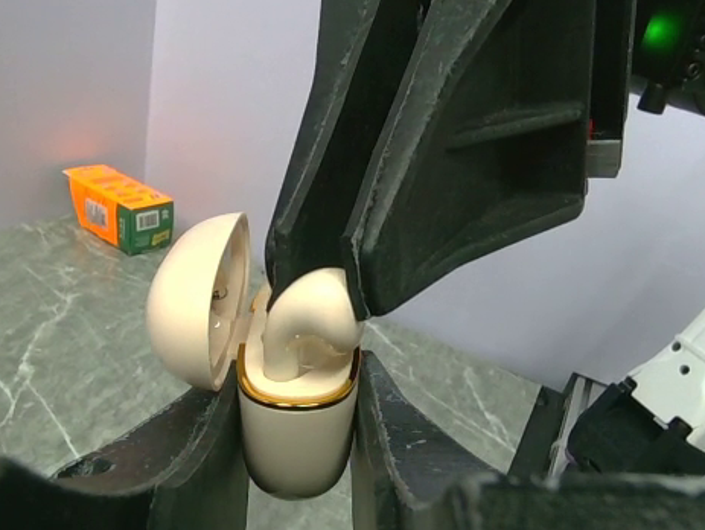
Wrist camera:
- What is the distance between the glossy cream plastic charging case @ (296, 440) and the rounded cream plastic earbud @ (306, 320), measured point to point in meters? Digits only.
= 0.022
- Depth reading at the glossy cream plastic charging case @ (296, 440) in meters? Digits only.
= 0.103
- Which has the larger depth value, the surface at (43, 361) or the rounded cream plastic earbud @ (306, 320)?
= surface at (43, 361)
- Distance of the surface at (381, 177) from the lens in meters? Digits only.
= 0.097
